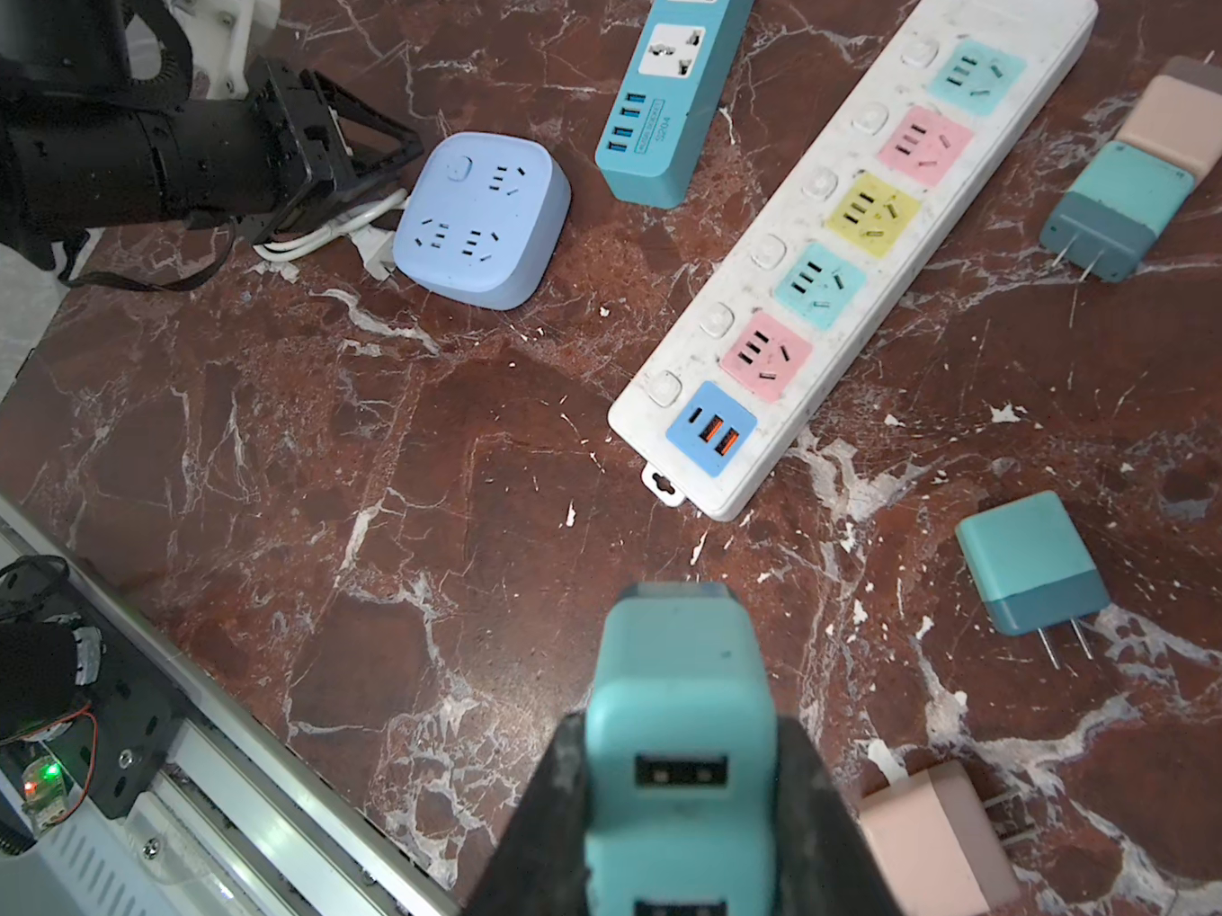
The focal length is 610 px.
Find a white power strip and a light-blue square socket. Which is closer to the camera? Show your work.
White power strip: pixel (842, 226), depth ≈ 30.3 cm
Light-blue square socket: pixel (482, 222), depth ≈ 36.9 cm
Compare the depths: 30.3 < 36.9
Closer: white power strip
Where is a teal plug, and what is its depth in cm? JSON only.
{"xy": [678, 655], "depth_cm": 8.6}
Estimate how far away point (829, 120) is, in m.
0.356
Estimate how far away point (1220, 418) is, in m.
0.264
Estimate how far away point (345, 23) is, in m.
0.509
